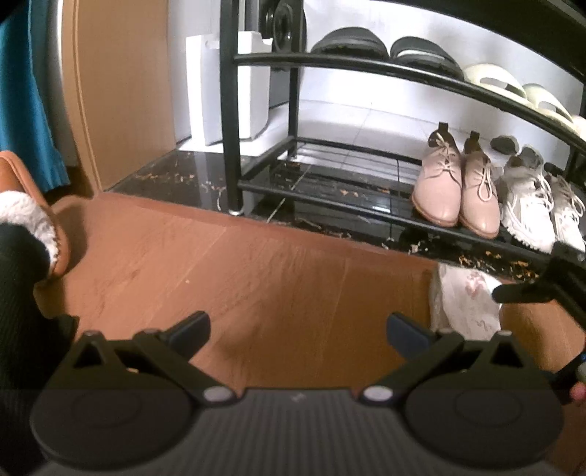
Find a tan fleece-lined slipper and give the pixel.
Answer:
(40, 216)

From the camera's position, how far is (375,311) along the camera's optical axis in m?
0.303

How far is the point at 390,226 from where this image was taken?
1.454ft

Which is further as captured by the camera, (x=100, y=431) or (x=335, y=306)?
(x=335, y=306)

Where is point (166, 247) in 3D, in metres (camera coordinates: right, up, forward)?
(-0.195, 0.003, 0.373)

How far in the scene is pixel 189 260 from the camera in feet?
1.161

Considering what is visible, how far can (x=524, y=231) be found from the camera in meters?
0.339

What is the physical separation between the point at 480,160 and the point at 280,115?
3.220 ft

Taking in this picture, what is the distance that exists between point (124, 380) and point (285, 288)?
0.272 m

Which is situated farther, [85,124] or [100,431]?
[85,124]

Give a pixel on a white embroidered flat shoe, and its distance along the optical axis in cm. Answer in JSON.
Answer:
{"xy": [465, 304], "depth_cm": 23.6}

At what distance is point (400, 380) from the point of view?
0.063 m

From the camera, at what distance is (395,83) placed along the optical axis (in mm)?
1336

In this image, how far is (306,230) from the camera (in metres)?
0.422

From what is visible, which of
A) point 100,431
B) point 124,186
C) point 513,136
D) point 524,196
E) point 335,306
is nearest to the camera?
point 100,431

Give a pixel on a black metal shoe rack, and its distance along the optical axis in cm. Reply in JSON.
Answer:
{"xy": [234, 109], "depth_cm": 34.6}

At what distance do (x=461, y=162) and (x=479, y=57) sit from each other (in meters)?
1.415

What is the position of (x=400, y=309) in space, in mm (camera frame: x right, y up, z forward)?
(124, -73, 305)

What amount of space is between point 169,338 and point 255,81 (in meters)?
0.794

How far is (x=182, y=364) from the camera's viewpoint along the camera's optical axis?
0.232 ft
